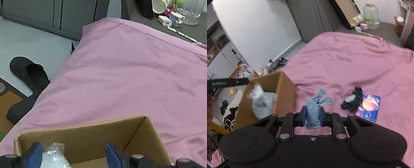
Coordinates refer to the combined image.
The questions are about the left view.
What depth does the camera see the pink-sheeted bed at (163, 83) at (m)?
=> I'd estimate 0.44 metres.
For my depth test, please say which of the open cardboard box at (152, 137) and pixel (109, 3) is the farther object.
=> Pixel (109, 3) is deeper.
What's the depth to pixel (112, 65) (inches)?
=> 18 inches or so.
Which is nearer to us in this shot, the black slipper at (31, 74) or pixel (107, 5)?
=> The black slipper at (31, 74) is closest.
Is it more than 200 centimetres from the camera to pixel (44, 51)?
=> No
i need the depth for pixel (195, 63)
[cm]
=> About 51 centimetres.
